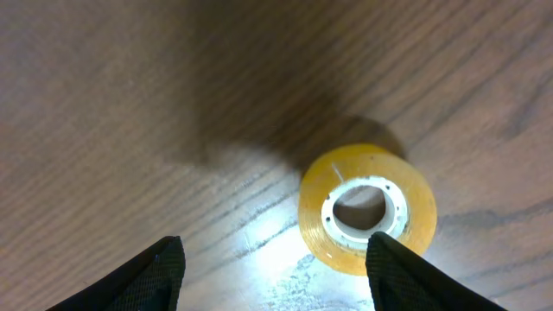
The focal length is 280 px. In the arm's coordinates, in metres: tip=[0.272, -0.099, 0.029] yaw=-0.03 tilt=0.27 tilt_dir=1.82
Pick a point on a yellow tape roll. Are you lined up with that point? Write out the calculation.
Yellow tape roll: at (354, 164)
Spot straight below the gripper: (280, 210)
Offset right in the image ≈ 0.030 m
Offset up in the image ≈ 0.027 m
Image right, in the arm's axes = (cos(yaw), sin(yaw)) = (cos(-0.03), sin(-0.03)) = (1.000, -0.030)
Image up, in the arm's axes = (-sin(yaw), cos(yaw)) = (0.030, 1.000)
Move = offset right * image right + offset up * image up = 0.030 * (1.000, -0.030) + 0.027 * (0.030, 1.000) = (0.031, 0.026) m
Goal = tip + move = (0.272, -0.099) + (0.031, 0.026) = (0.303, -0.073) m
Length of the move = sqrt(0.031^2 + 0.026^2) = 0.040 m
Lined up (within 0.02 m)? 0.040 >= 0.02, so no
